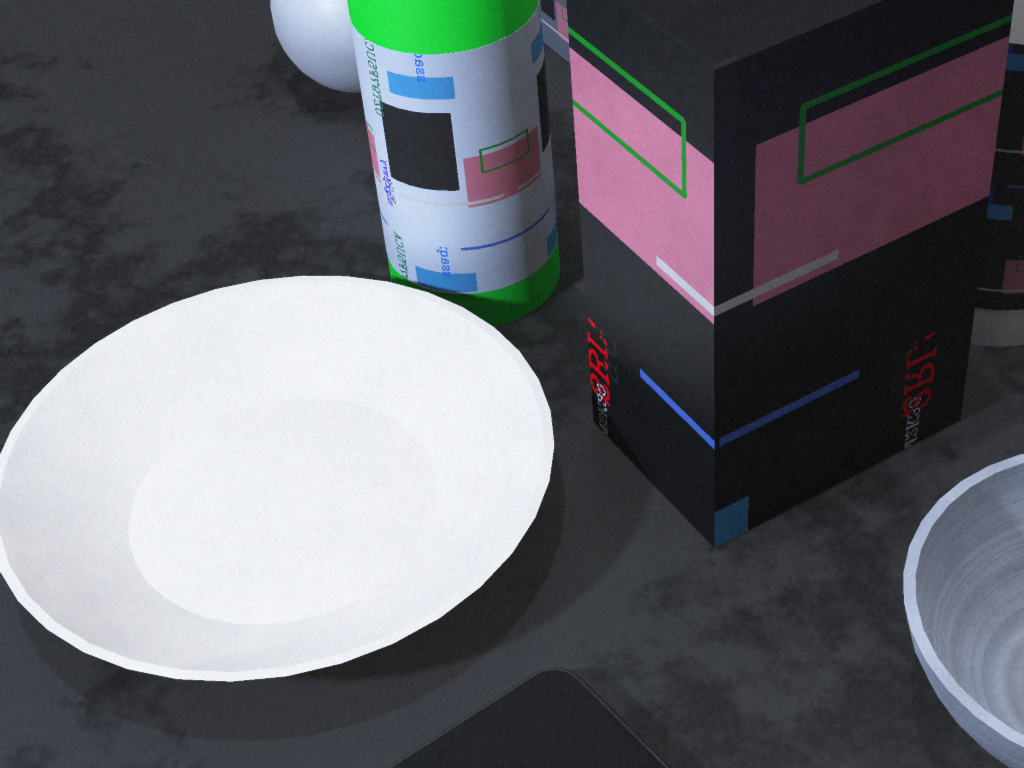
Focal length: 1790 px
Estimate the distance from the camera to the plate at pixel [272, 478]. Around 21.3 inches
When you look at this picture and think about how far things are from the camera, which would you say is nearer, point [455, 269] or point [850, 88]? Point [850, 88]
Give me the depth of point [626, 704]. Around 18.6 inches
Tell me how far into the scene point [997, 255] sits, measured from the camera. Around 21.3 inches
Depth to point [13, 432], please. Around 21.0 inches
Next, the distance between the plate at pixel [272, 478] and point [13, 432]. Around 3.1 inches
Give me the range from the camera to point [306, 519]. Around 20.7 inches
what depth is point [818, 362] at Around 19.1 inches
